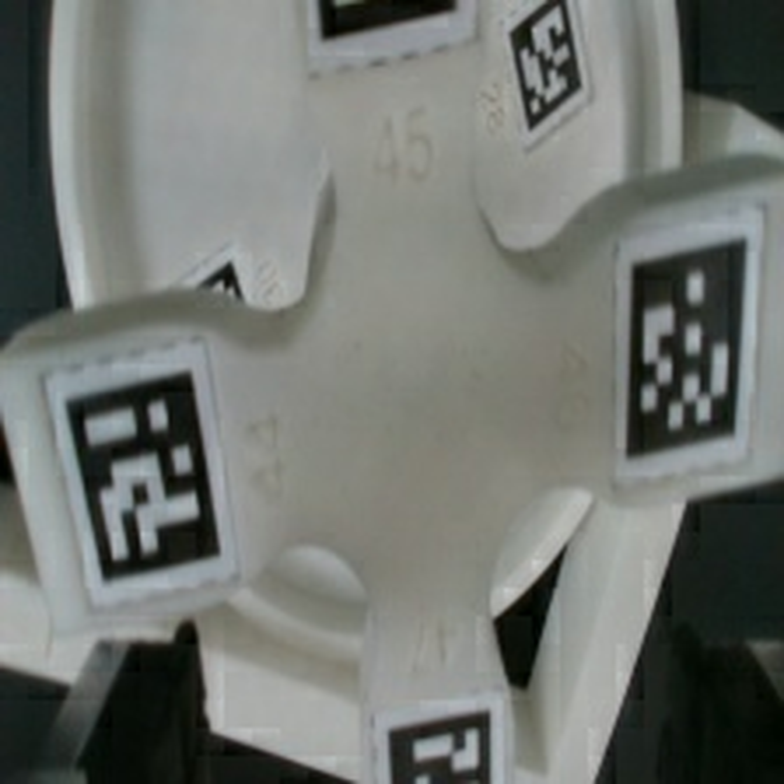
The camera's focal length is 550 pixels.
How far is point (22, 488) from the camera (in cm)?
8.8
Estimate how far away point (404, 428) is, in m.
0.093
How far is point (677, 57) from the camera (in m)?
0.179
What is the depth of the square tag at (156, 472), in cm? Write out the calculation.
True span ≈ 2.4 cm
Opposite edges: (66, 490), (217, 460)
Apparent span = √((217 − 66)² + (490 − 460)²) = 154 px
Depth = focal length × true span / apparent span = 550 × 2.4 / 154 = 8.6 cm
